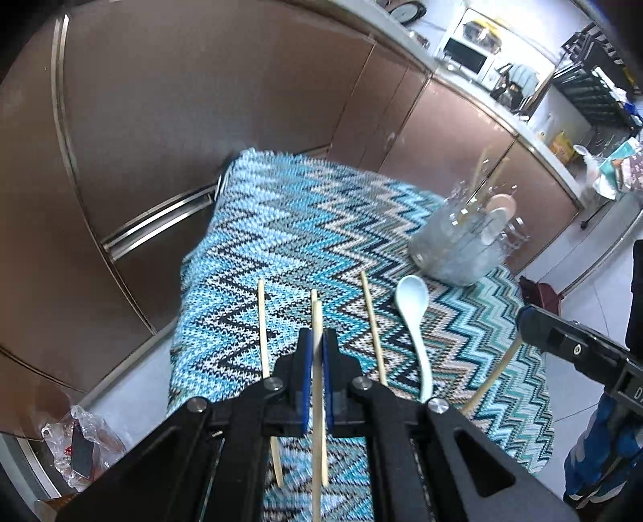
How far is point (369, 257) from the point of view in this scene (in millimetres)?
313

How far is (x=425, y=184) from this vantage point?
1.049 m

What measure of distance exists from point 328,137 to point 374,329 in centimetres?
50.6

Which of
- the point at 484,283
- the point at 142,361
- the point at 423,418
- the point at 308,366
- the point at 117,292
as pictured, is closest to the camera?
the point at 423,418

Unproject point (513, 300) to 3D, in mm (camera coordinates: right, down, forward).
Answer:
(399, 61, 384)

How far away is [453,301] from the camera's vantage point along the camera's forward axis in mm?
319

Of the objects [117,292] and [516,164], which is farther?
[516,164]

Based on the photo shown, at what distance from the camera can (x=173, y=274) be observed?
1.368 ft

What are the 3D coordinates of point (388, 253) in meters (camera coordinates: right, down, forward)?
(0.096, -0.023, 0.329)

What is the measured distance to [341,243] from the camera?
312mm

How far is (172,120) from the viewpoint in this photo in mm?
218

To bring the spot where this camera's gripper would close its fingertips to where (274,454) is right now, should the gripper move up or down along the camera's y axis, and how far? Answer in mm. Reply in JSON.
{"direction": "down", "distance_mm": 112}

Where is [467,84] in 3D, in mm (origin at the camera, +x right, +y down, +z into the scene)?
(615, -763, 651)

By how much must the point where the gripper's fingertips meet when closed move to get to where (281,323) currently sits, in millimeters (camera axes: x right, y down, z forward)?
(-34, 15, 98)

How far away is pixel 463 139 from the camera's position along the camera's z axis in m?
0.814

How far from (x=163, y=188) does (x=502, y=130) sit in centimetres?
115.0

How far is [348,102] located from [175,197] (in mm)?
452

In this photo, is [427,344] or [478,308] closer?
[427,344]

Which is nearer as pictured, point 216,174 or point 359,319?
point 359,319

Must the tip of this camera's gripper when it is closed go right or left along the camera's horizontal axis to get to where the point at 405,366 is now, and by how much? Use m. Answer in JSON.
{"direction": "right", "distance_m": 0.093}

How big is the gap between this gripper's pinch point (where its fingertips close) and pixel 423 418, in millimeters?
76

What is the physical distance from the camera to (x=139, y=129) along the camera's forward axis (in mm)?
188

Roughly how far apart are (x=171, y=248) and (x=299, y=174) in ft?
0.817

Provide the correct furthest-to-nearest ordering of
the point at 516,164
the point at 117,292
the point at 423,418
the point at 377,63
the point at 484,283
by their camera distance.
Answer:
1. the point at 516,164
2. the point at 377,63
3. the point at 484,283
4. the point at 117,292
5. the point at 423,418

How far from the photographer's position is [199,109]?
0.238 metres

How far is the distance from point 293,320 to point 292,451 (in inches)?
4.84

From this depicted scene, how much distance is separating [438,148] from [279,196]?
937mm
